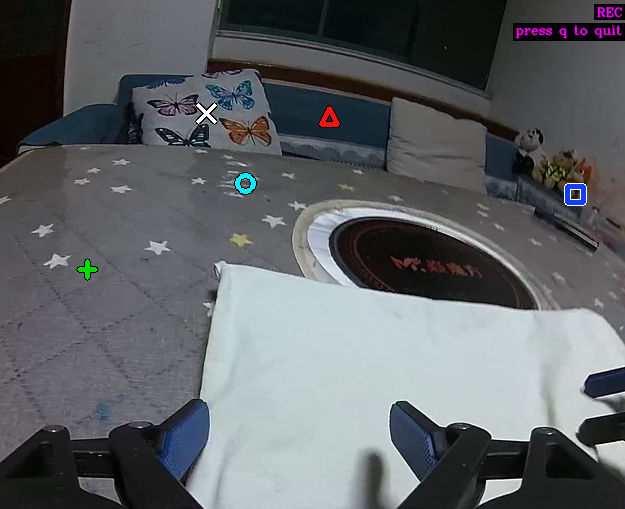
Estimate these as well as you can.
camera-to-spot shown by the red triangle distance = 192 cm.
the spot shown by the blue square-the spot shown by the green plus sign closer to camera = The spot shown by the green plus sign.
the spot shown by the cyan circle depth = 50 cm.
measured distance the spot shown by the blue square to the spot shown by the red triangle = 144 cm.
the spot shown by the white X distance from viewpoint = 156 cm.
